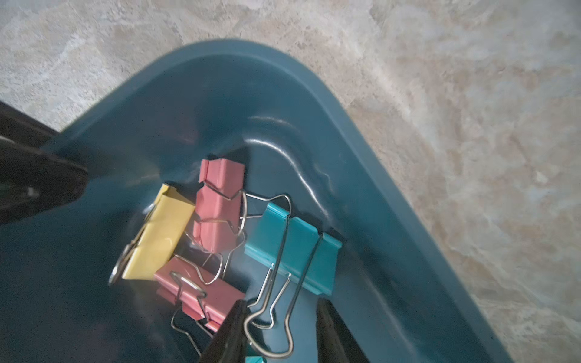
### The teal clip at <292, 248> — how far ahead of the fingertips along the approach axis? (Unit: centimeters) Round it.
around 3 centimeters

